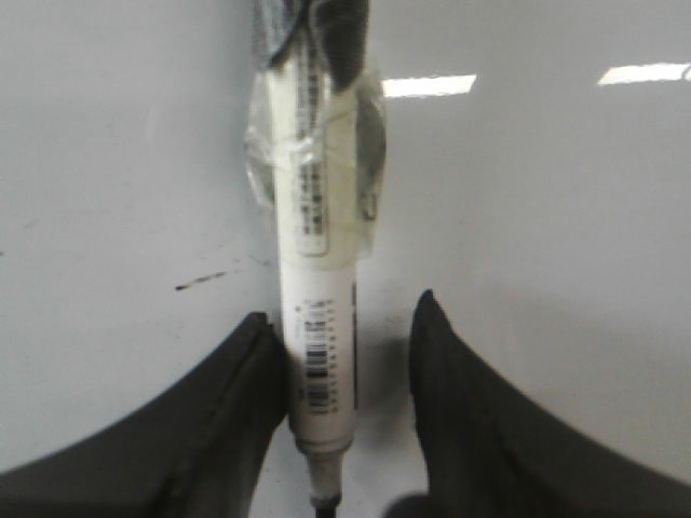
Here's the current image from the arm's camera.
How far back from the lens is the spot at column 547, row 377?
(1) 47.3 centimeters
(2) 25.7 centimeters
(3) 14.0 centimeters
Answer: (3)
What depth would a depth sensor at the camera report for the spot at column 48, row 396?
(1) 22.9 centimeters
(2) 12.3 centimeters
Answer: (2)
Which object lies further away from the lens, the spot at column 219, row 463 or the spot at column 398, row 124?
(1) the spot at column 398, row 124
(2) the spot at column 219, row 463
Answer: (1)
Less than 20 centimeters from the camera: is that where the spot at column 542, row 292 is?
(1) No
(2) Yes
Answer: (2)
